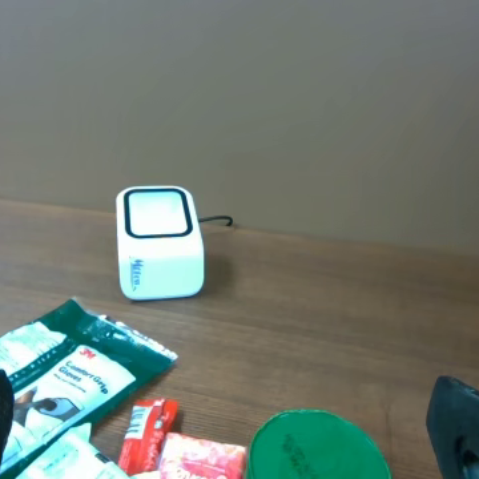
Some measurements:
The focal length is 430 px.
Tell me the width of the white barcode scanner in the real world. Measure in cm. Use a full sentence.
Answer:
The physical width of the white barcode scanner comes out to 8.7cm.
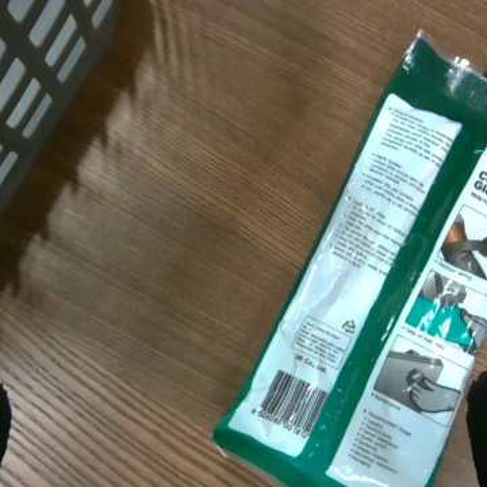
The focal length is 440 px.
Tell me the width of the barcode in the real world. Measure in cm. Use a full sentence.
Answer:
The physical width of the barcode comes out to 3.5cm.
